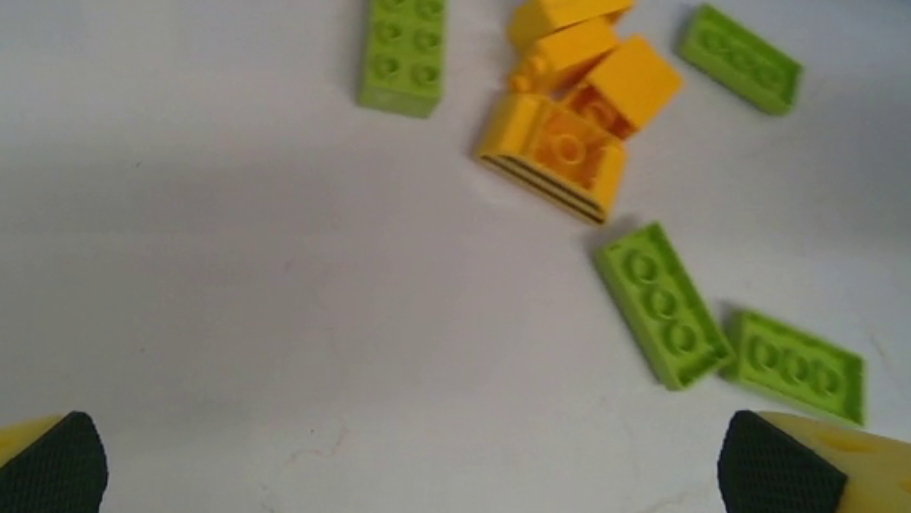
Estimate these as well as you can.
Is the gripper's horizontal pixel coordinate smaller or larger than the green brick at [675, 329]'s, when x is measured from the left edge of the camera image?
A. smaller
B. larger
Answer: A
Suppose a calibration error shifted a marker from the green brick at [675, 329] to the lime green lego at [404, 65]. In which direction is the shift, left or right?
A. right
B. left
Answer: B
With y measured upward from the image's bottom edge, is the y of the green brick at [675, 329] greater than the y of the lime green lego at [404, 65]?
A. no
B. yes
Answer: A
